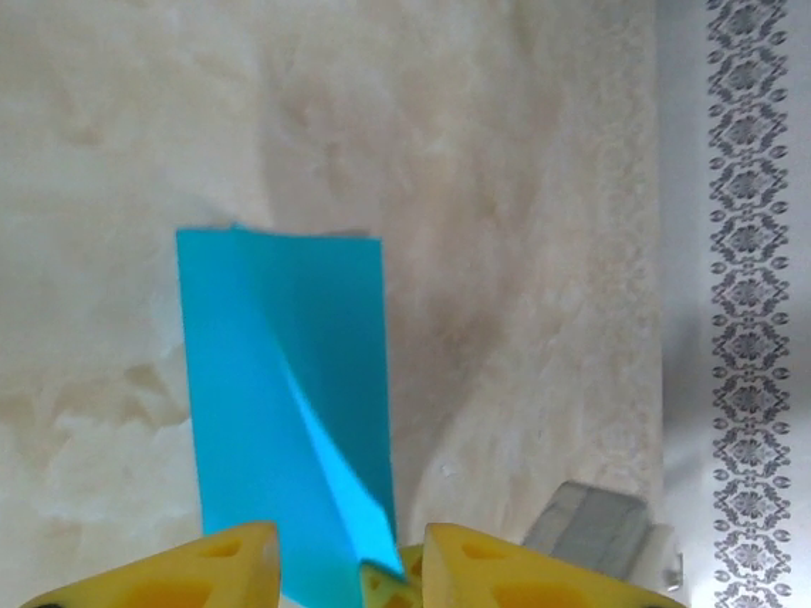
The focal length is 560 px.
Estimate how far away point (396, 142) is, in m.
0.260
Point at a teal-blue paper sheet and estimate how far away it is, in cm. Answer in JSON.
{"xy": [281, 311], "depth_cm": 20.5}
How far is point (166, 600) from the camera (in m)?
0.073
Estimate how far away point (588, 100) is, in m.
0.448
